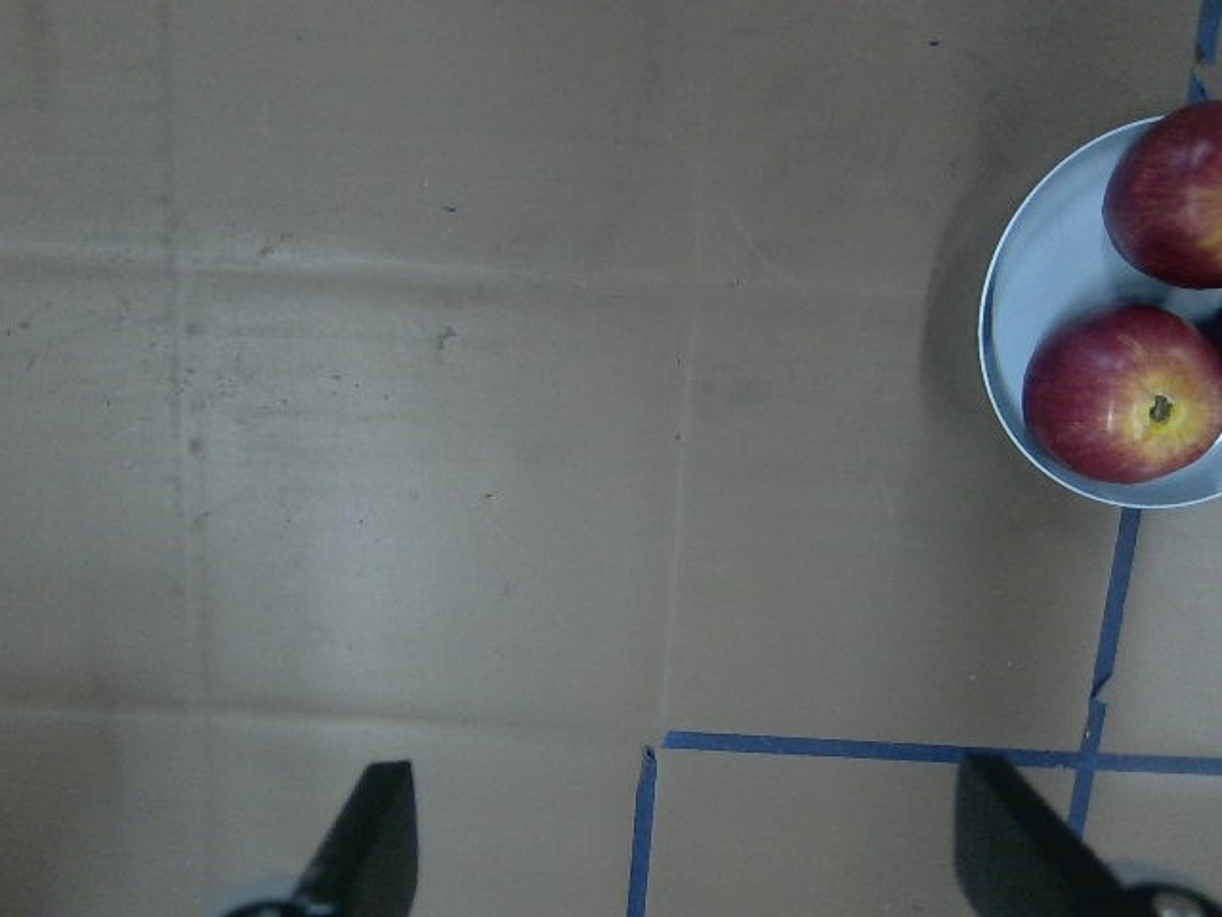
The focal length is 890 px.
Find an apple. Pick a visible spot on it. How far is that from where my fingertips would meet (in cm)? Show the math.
Where the fingertips would meet: pixel (681, 780), depth ≈ 16.0 cm
Apple: pixel (1121, 386), depth ≈ 37.4 cm
Ahead = object depth - fingertip depth = 37.4 - 16.0 = 21.4 cm
Right of the fingertips ≈ 20.3 cm
Down from the fingertips ≈ -8.9 cm
Distance = √(ahead² + right² + down²) = √(21.4² + 20.3² + (-8.9)²) = 30.8 cm
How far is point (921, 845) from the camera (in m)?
0.49
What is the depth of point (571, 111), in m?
0.42
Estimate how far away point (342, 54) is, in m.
0.41
